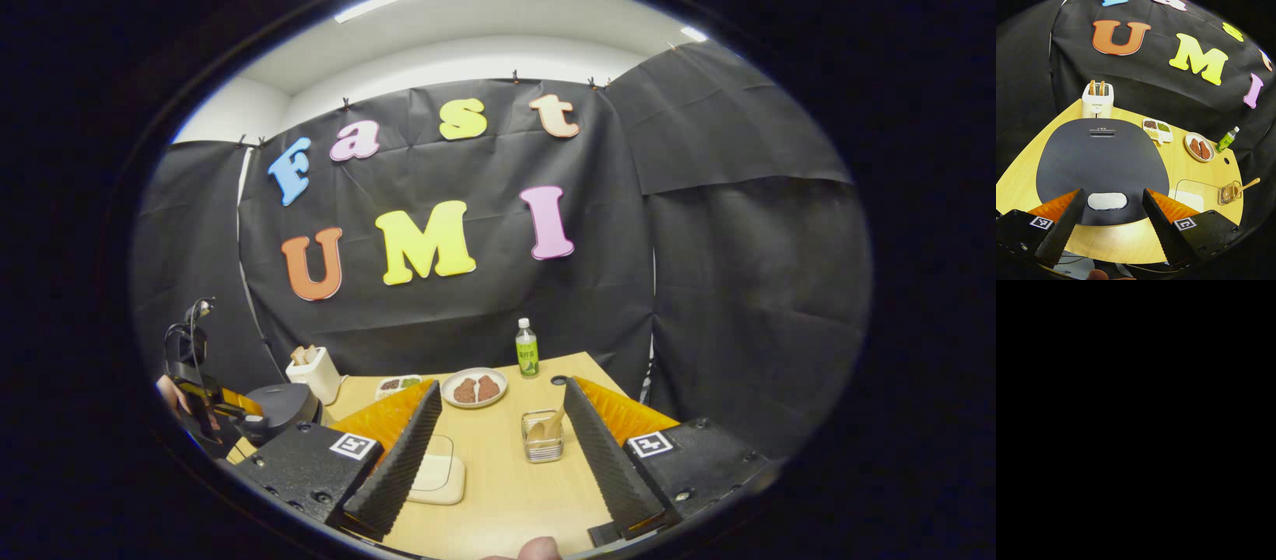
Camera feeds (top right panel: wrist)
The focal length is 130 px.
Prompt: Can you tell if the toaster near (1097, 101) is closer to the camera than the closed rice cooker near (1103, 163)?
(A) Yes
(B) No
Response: B

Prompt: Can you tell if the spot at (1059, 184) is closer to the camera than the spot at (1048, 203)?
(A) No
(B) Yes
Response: A

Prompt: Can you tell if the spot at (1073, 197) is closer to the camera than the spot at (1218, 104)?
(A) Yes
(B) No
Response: A

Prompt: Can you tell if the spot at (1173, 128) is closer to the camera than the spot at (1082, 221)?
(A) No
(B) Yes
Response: A

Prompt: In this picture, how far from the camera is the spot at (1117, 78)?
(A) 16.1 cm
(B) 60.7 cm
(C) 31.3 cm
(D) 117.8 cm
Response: B

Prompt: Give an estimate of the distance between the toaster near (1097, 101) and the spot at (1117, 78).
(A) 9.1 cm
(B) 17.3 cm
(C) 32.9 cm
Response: C

